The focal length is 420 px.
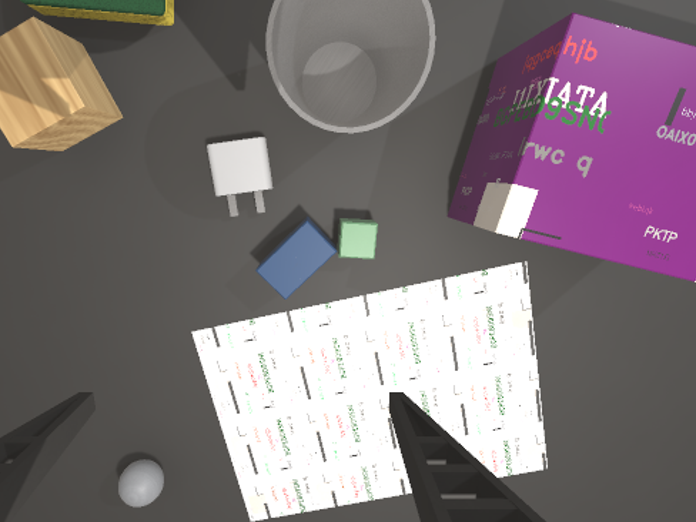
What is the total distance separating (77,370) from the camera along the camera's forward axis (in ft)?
1.174

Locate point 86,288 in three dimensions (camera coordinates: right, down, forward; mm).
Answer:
(-229, 24, 344)

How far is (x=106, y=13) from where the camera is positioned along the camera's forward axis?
28.9cm

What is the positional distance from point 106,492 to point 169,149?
1.117ft

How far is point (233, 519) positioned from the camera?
0.403 metres

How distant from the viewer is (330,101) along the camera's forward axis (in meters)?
0.327

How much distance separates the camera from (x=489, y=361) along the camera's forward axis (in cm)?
38.8

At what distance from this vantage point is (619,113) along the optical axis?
256 mm

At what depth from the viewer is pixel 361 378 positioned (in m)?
0.381

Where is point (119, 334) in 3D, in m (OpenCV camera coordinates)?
(-0.206, 0.066, 0.354)

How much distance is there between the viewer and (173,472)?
387 mm

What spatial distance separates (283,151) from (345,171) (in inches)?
2.09

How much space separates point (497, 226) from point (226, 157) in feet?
0.659

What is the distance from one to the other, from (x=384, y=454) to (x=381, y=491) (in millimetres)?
42
